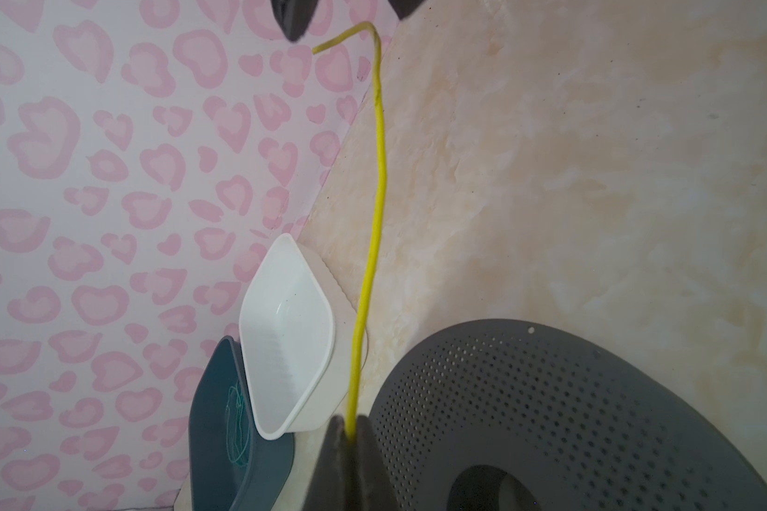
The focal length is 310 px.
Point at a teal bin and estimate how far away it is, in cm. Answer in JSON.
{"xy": [218, 477], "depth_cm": 45.4}
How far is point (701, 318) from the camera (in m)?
0.17
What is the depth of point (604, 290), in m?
0.20
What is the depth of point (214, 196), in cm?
52.6
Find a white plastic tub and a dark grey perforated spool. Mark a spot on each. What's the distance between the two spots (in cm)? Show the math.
White plastic tub: pixel (299, 314), depth ≈ 48.4 cm
Dark grey perforated spool: pixel (509, 395), depth ≈ 16.7 cm
Gap across the image ≈ 16.3 cm
Depth gap = 48.4 - 16.7 = 31.7 cm
Straight-line distance = √(gap across the image² + depth gap²) = √(16.3² + 31.7²) = 35.6 cm
